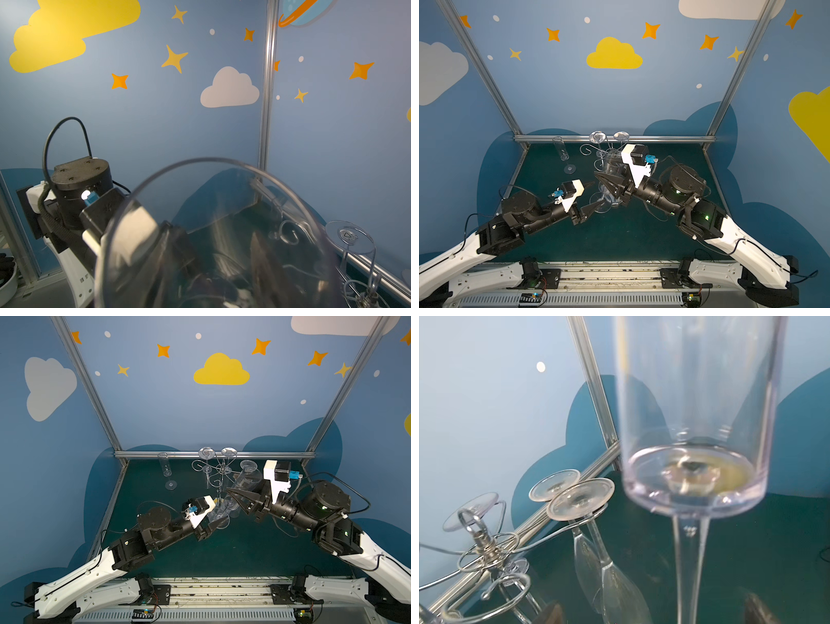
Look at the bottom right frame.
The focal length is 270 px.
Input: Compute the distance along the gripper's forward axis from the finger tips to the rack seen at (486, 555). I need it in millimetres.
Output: 132 mm forward.
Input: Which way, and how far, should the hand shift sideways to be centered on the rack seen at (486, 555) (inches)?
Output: 6.0 in to the left, more or less.
